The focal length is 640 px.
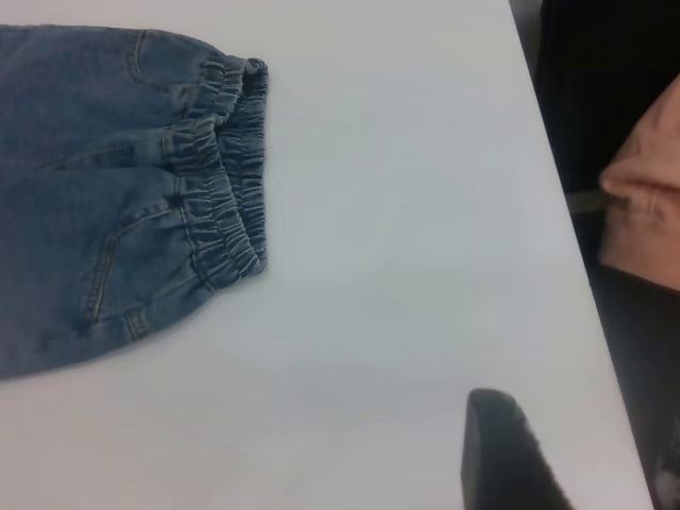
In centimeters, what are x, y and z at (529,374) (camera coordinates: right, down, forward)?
(13.4, 7.8, 44.5)

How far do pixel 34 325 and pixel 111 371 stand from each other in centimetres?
6.8

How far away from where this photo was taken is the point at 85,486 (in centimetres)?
41.4

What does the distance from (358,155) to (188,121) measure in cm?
14.7

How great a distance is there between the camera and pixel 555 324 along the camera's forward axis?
0.46 m

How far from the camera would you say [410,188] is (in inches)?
20.97

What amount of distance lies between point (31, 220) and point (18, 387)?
0.13m

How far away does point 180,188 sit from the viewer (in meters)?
0.52

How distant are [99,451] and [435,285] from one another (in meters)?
0.26

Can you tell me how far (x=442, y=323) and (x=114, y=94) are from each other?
1.115 feet

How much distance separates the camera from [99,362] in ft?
1.50

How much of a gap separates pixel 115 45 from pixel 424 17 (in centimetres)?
29.7

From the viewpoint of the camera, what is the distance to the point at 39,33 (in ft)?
1.93

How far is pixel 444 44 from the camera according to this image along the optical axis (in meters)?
0.62

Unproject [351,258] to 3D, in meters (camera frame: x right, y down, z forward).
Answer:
(0.013, -0.002, 0.499)

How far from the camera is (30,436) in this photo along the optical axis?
43.2cm

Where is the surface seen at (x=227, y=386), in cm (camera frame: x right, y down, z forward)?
(-7.3, 8.7, 44.7)

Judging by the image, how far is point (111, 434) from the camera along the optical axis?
431 millimetres
